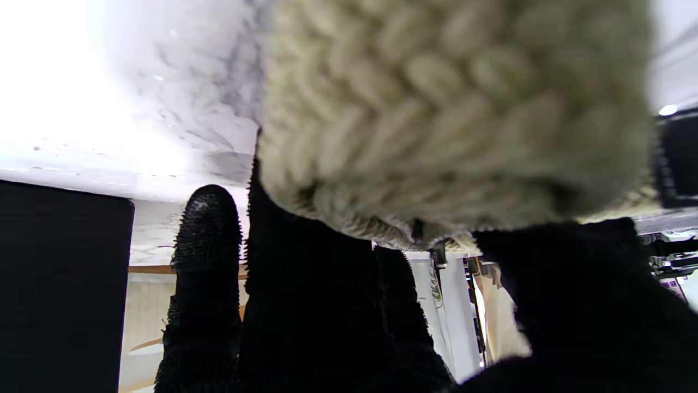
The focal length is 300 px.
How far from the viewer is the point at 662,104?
0.092 metres

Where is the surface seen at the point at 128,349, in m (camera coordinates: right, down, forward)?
(-0.338, 0.236, 0.467)

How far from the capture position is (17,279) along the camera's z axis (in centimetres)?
10.4

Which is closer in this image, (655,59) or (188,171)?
(655,59)

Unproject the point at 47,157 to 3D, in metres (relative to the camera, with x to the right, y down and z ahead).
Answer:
(-0.093, -0.014, 0.093)

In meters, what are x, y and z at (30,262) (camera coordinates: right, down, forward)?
(-0.115, 0.023, 0.108)

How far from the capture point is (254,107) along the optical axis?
77mm

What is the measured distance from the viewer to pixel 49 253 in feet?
0.369

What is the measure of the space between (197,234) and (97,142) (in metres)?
0.039

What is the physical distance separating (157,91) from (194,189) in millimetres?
72

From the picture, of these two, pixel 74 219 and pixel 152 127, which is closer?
pixel 152 127

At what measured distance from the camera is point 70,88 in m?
0.064

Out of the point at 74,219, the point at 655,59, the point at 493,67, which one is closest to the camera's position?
the point at 493,67

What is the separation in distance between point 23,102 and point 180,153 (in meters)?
0.037

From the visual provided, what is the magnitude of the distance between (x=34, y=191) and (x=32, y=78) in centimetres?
7.8

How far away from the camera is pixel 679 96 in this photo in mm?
88

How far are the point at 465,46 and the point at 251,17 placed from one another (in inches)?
1.47

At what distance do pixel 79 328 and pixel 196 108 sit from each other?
0.106 meters

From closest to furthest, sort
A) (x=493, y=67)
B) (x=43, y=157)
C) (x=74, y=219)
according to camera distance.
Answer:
(x=493, y=67)
(x=43, y=157)
(x=74, y=219)

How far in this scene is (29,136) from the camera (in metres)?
0.080

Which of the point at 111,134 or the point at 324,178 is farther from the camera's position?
the point at 111,134

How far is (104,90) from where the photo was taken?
66 millimetres

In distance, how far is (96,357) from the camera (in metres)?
0.117
